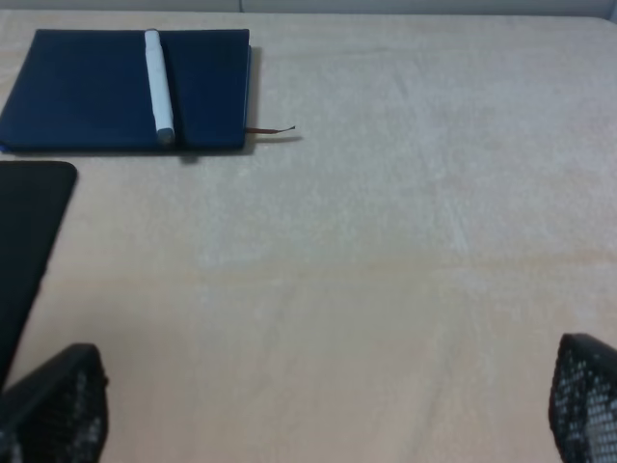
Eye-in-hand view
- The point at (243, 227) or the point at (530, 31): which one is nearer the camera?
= point at (243, 227)
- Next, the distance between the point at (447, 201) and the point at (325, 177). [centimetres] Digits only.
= 10.1
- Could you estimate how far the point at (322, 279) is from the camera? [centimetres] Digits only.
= 41.9
